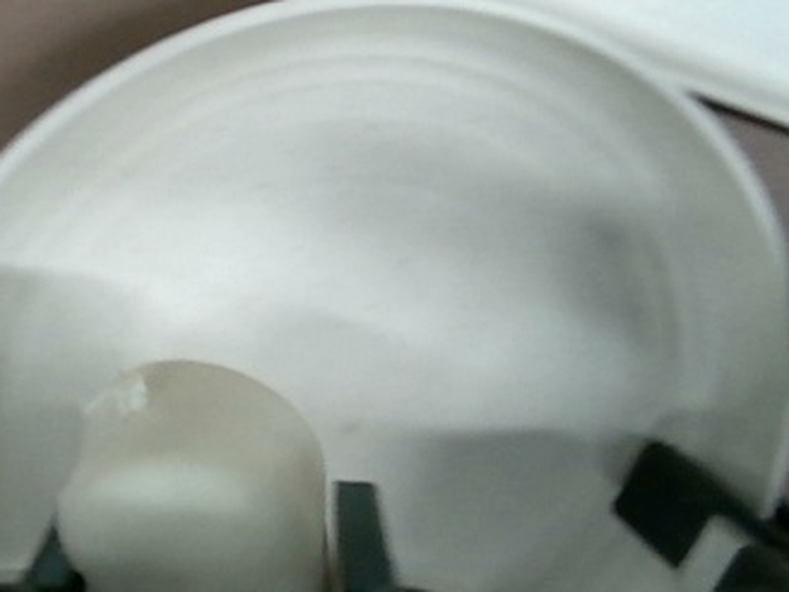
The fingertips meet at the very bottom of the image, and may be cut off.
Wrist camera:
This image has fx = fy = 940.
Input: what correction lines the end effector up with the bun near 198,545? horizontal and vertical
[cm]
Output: Left 0.1 centimetres, then up 2.2 centimetres
